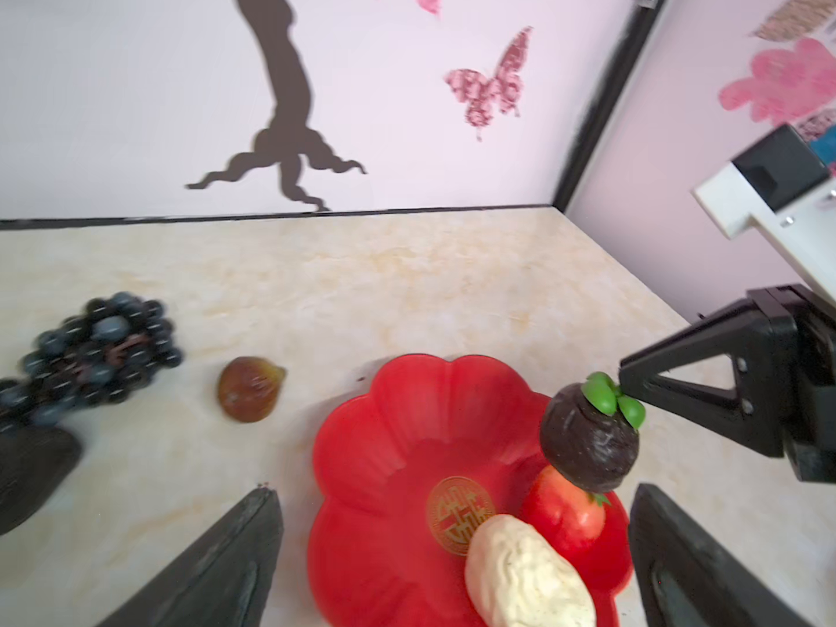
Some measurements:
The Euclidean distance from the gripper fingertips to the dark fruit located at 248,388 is 28 centimetres.
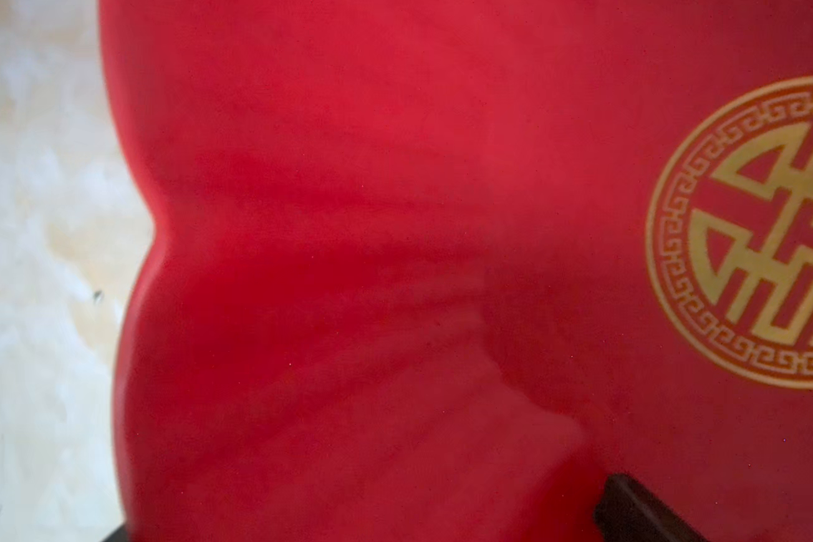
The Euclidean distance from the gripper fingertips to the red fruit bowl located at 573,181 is 8 centimetres.
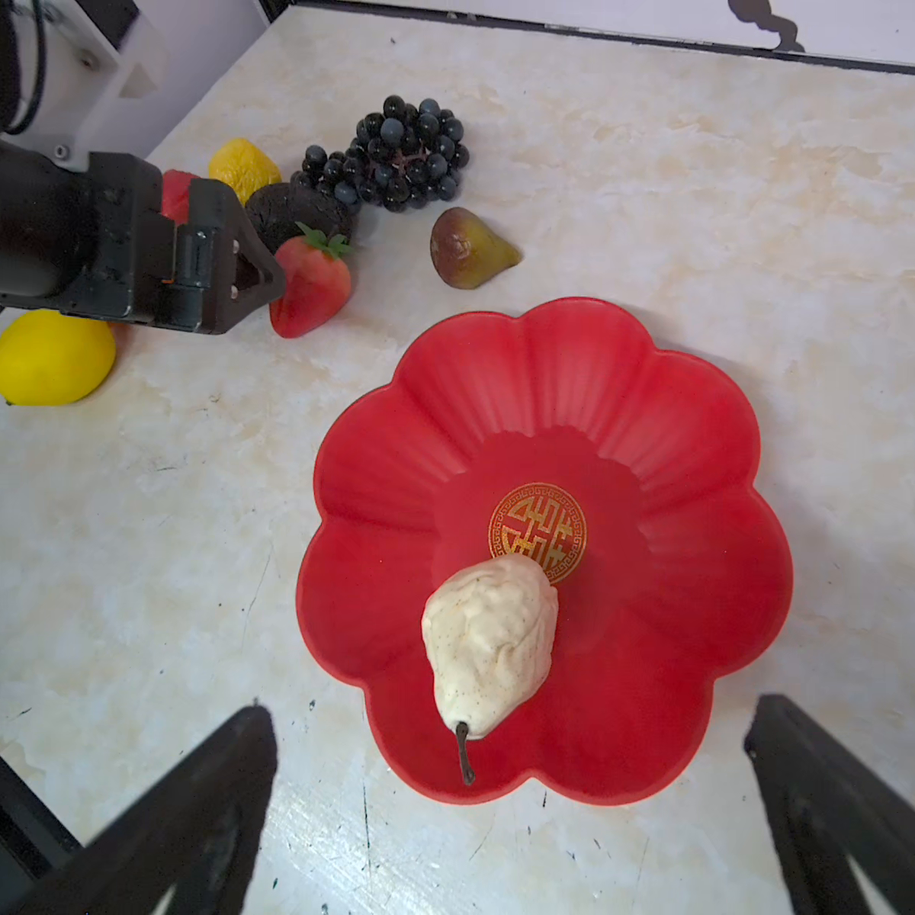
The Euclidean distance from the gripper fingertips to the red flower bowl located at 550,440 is 25 centimetres.
